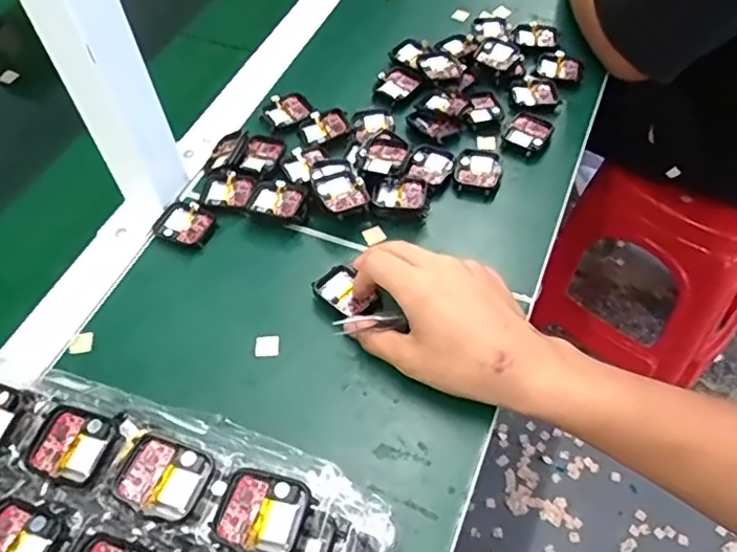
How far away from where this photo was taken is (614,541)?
1.026 meters

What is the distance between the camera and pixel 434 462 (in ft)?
1.283

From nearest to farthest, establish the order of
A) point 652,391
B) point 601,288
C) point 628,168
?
point 652,391
point 628,168
point 601,288

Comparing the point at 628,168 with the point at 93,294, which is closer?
the point at 93,294

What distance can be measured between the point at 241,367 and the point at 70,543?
15.9 cm

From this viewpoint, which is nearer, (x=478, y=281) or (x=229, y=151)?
(x=478, y=281)

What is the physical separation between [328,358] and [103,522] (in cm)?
17.8

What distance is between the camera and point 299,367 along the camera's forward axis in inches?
17.00

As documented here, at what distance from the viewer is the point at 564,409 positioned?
1.234ft

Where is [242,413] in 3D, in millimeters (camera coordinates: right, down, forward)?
(-83, 91, 412)

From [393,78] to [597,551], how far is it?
0.852 meters

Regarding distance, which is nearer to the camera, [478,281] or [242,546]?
[242,546]

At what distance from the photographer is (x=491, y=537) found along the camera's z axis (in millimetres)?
1038

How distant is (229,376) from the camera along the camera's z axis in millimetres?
426

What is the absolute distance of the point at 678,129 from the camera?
870 millimetres

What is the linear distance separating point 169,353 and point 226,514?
166 millimetres

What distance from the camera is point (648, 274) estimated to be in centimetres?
135.4

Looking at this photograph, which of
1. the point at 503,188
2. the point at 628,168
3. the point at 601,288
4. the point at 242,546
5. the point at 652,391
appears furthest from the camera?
the point at 601,288

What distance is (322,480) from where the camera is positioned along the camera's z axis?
0.329m

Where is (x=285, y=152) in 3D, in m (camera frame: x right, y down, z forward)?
(-0.072, -0.107, 0.548)

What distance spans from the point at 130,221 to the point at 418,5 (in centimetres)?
40.1

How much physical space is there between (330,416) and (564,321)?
2.976ft

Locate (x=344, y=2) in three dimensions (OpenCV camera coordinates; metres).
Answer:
(-0.027, -0.308, 0.715)
